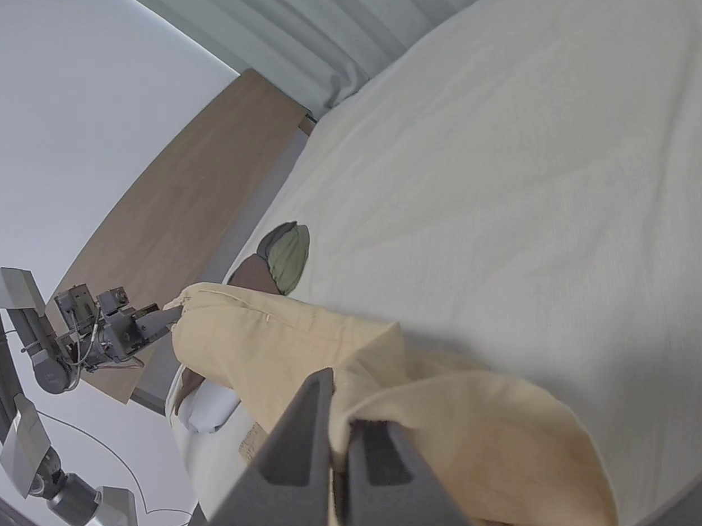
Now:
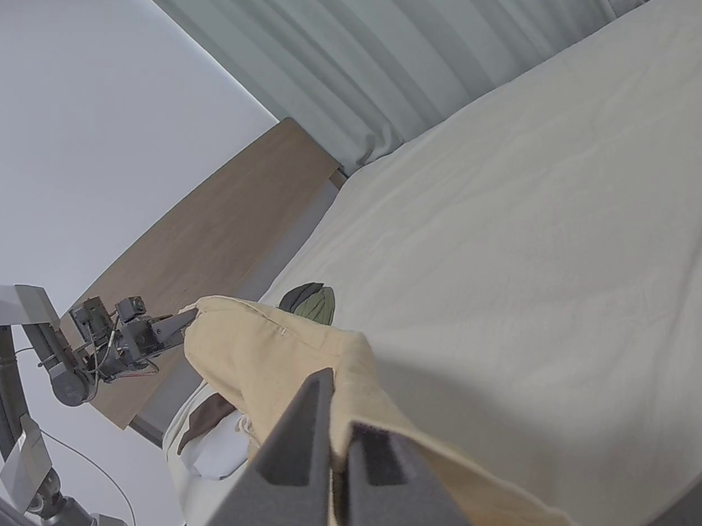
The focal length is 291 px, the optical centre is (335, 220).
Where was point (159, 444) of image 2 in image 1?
[162, 412]
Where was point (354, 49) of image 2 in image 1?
out of view
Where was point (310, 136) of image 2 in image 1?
[274, 85]
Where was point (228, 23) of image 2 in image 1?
out of view
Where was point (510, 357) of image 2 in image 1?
[483, 251]
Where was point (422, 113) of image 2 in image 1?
[385, 48]
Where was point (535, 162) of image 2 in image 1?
[497, 68]
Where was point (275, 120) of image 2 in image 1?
[236, 73]
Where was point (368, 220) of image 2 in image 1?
[337, 155]
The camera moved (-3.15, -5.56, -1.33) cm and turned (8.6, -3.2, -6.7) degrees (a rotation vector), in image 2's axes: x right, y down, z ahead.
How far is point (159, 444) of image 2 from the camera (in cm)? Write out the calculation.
Match in image 1: (162, 412)
Lens distortion: too large to triangulate
Depth ≈ 72.0 cm
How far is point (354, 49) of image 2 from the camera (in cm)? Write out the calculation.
Match in image 1: out of view, so can't triangulate
Depth ≈ 111.7 cm
